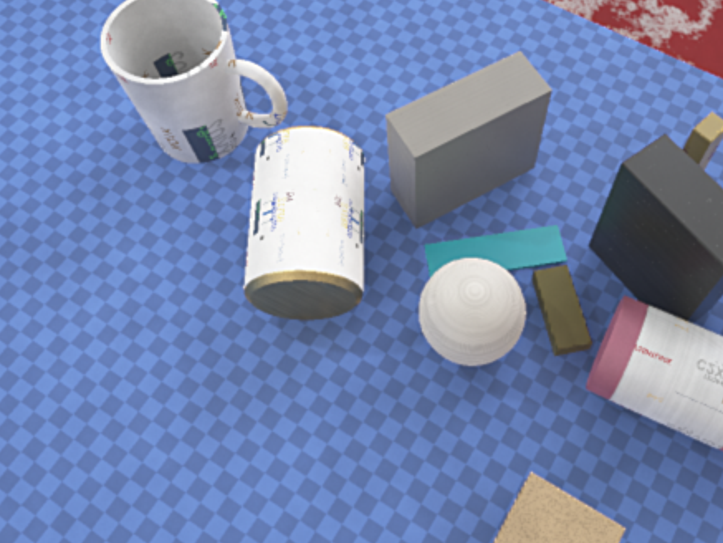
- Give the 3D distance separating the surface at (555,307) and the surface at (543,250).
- about 4.7 cm
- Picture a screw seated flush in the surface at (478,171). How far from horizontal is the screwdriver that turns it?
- about 0 deg
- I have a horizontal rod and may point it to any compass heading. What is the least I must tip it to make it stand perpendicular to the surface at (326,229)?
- about 62 deg
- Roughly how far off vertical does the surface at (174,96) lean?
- about 3 deg
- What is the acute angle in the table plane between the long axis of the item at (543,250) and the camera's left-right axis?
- about 7 deg
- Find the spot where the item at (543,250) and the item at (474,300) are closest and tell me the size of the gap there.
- about 1.5 cm
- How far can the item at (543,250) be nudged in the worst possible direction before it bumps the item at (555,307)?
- about 0.7 cm
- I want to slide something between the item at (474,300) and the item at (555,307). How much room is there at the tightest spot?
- about 2.0 cm
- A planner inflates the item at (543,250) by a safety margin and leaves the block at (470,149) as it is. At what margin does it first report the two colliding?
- about 1.5 cm
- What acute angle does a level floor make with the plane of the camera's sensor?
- about 25 deg
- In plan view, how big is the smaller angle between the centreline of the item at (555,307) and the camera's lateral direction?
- about 80 deg
